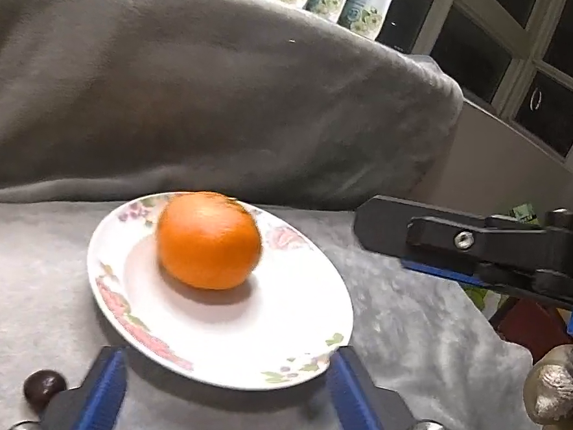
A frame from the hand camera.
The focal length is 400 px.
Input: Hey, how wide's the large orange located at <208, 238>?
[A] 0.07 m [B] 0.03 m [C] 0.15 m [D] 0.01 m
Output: A
